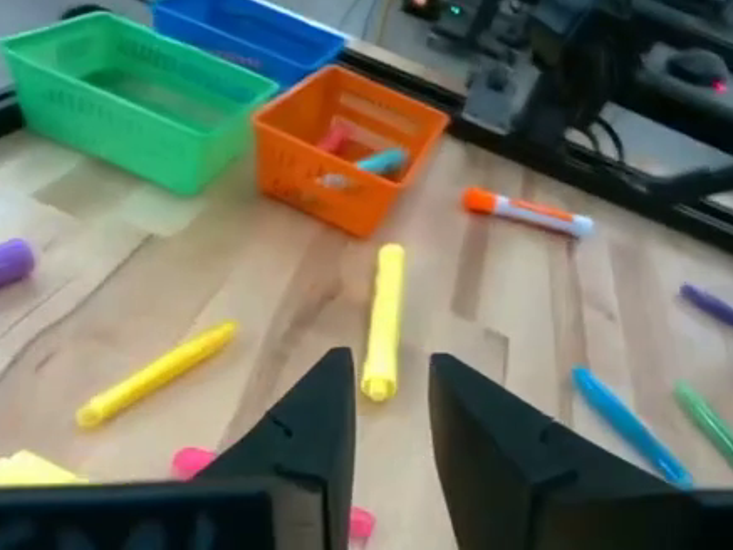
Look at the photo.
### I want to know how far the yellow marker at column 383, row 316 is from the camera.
about 314 millimetres

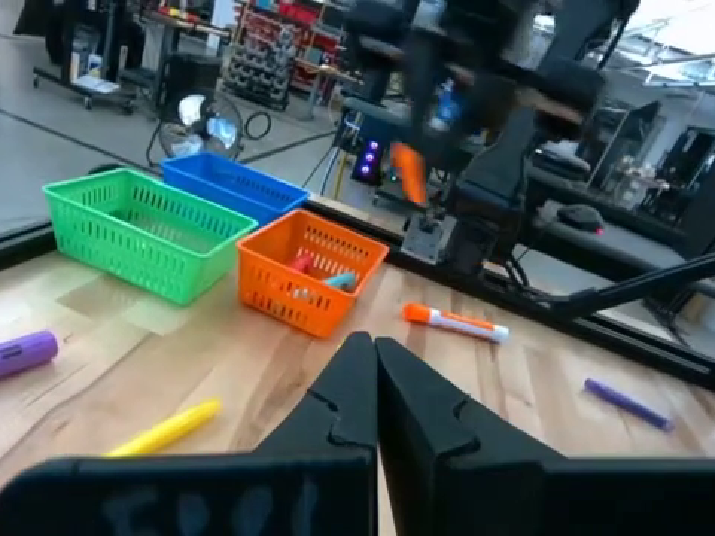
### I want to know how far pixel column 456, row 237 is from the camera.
about 628 millimetres

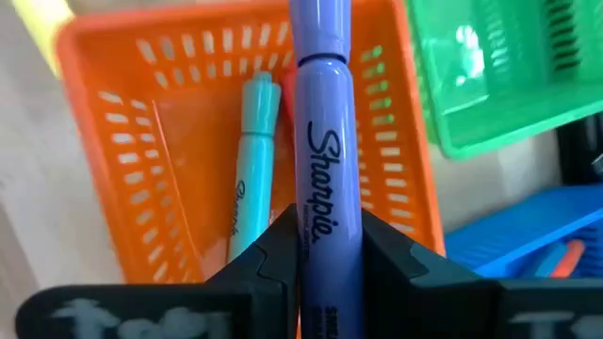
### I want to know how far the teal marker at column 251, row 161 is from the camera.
about 134 millimetres

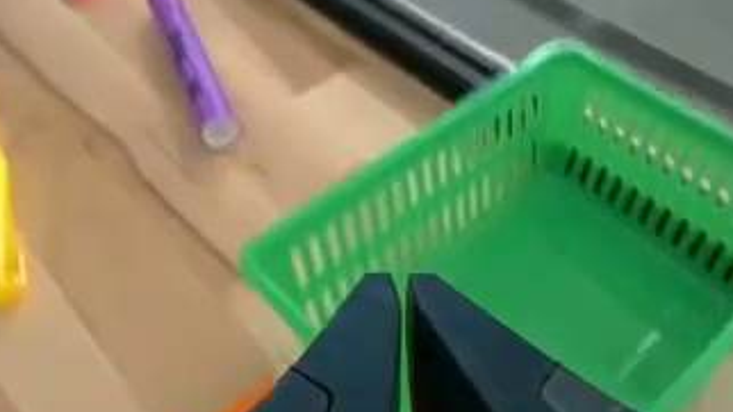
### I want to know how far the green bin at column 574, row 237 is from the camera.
about 285 millimetres

